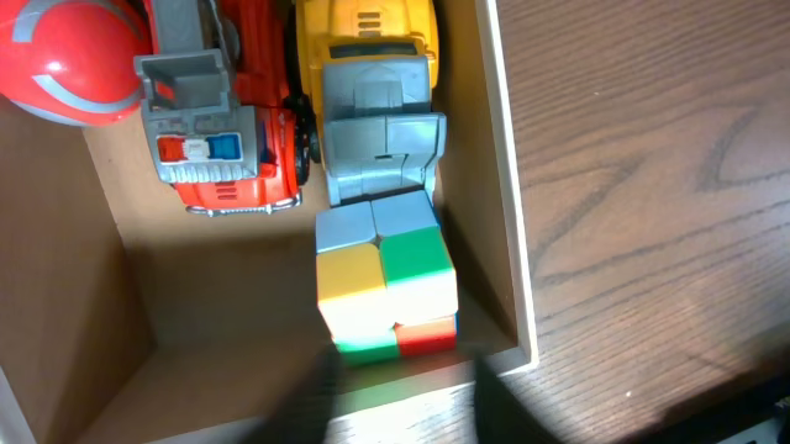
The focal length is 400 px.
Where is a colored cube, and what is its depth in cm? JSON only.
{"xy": [415, 257], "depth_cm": 13.4}
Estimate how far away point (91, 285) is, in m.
0.186
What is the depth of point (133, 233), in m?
0.217
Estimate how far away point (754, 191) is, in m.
0.274
